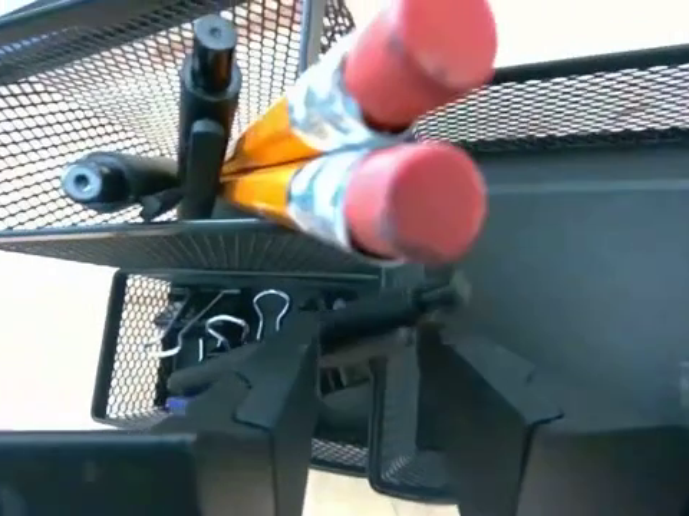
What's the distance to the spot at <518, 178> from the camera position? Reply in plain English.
The camera is separated from the spot at <518, 178> by 0.154 m.
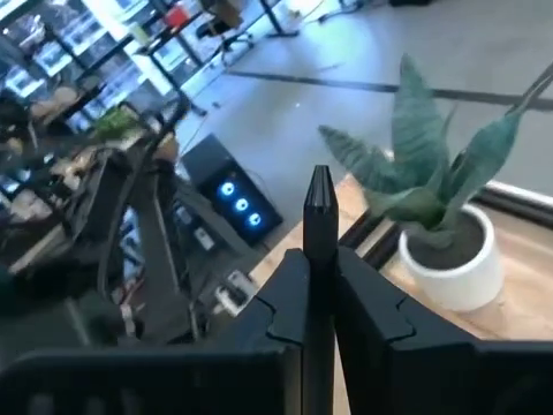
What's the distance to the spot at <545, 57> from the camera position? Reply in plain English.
The camera is separated from the spot at <545, 57> by 1.774 m.
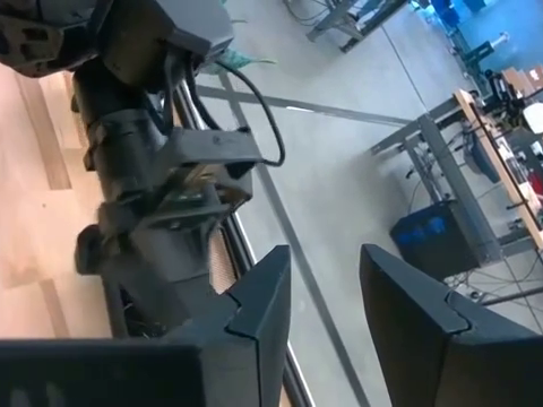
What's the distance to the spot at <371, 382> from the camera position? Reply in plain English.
The camera is separated from the spot at <371, 382> by 1.970 m.
